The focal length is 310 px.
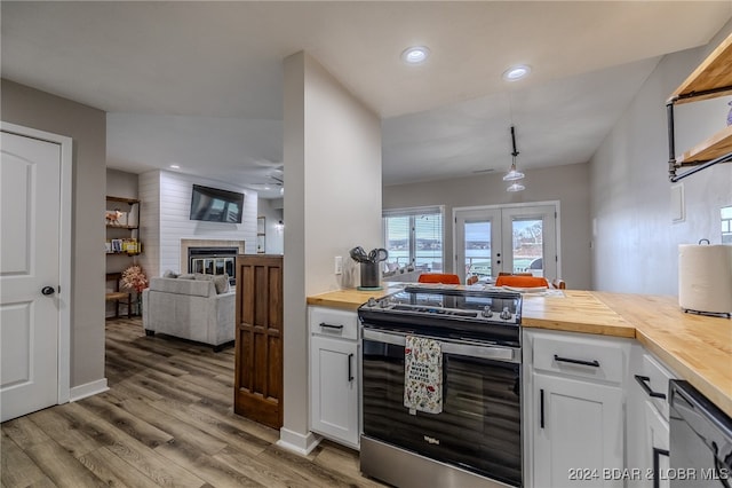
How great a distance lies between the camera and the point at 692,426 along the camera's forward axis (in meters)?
0.79

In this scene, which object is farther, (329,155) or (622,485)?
(329,155)

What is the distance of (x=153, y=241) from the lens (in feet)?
18.6

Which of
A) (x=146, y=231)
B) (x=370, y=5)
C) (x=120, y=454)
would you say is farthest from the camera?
(x=146, y=231)

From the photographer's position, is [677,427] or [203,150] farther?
[203,150]

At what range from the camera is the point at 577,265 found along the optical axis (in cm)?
550

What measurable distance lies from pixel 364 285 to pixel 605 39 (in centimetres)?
212

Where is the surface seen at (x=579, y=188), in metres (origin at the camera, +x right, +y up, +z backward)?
(3.82, 0.99, -5.46)

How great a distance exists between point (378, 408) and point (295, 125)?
5.74 feet

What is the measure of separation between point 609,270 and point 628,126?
1.92 metres

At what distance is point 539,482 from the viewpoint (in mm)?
1312

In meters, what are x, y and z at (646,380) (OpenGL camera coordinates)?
(1.01, -0.49, -1.10)

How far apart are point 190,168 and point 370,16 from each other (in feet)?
17.0

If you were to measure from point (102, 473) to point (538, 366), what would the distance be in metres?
2.34

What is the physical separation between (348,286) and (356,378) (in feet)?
2.45

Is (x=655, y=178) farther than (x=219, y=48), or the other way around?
(x=655, y=178)

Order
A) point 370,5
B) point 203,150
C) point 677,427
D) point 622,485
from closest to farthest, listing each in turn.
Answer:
point 677,427
point 622,485
point 370,5
point 203,150

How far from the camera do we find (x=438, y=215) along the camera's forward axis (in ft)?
21.9

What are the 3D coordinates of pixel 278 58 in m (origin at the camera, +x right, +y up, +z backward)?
(-0.57, 1.20, -1.99)

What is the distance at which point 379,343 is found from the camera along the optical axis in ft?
5.41

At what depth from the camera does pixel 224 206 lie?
6.71 meters

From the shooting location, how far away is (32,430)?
2066 mm

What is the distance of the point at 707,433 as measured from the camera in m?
0.74
